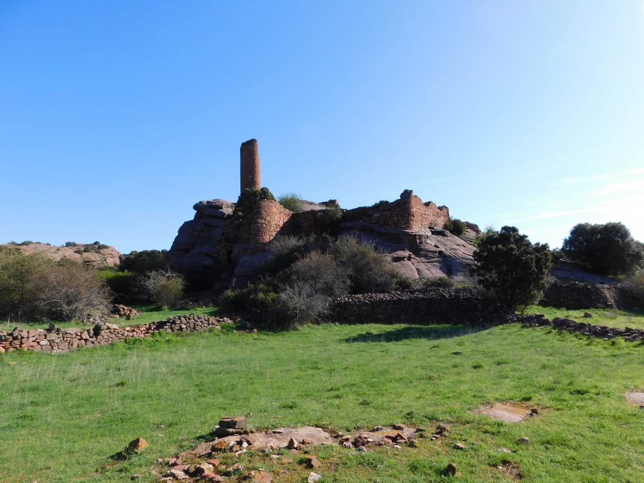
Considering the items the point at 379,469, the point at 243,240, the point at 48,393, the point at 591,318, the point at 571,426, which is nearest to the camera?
the point at 379,469

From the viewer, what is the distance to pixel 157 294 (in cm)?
2736

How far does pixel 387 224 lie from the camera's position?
1184 inches

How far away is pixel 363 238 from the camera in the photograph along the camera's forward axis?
28609 mm

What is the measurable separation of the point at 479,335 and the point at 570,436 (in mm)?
10065

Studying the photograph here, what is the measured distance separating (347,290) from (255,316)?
5668mm

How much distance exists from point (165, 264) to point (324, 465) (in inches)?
1286

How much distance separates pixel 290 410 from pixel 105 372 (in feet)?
20.2

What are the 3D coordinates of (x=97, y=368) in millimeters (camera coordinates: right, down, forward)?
(-5967, 3369, 11375)

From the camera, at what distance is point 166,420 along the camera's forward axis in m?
7.17

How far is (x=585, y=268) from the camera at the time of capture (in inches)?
1267

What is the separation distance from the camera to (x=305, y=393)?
8.68 metres

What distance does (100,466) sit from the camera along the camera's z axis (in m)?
5.34

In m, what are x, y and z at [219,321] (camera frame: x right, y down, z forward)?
(-4.51, 3.52, 18.91)

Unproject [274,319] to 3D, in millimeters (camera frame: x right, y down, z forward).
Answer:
(-2135, 3507, 19266)

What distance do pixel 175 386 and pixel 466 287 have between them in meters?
17.2

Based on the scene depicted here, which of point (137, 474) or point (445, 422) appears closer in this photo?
point (137, 474)

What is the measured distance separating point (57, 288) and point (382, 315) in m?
15.1

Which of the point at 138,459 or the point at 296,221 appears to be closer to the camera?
the point at 138,459

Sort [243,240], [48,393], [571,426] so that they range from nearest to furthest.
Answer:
[571,426] < [48,393] < [243,240]

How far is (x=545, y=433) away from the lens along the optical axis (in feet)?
19.2

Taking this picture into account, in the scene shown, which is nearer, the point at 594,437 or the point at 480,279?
the point at 594,437

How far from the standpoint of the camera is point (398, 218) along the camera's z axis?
29.7 meters
